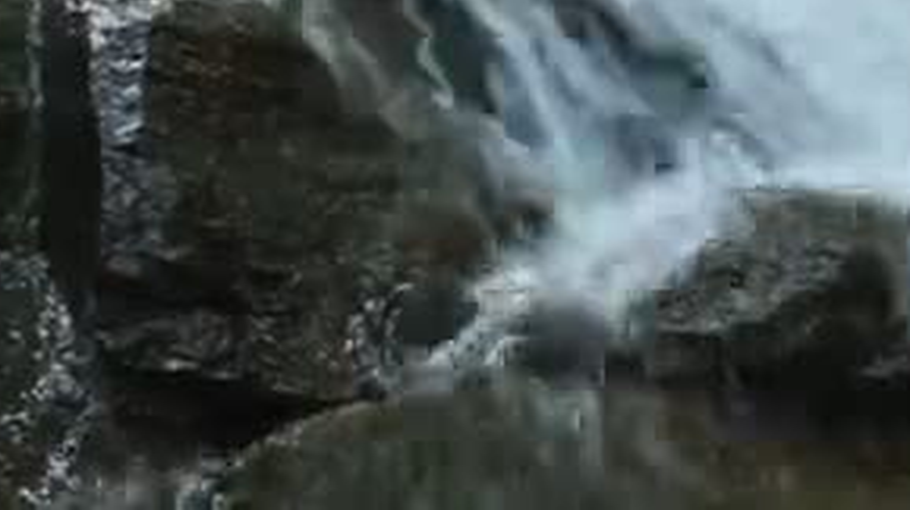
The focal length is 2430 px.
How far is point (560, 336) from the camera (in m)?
4.152
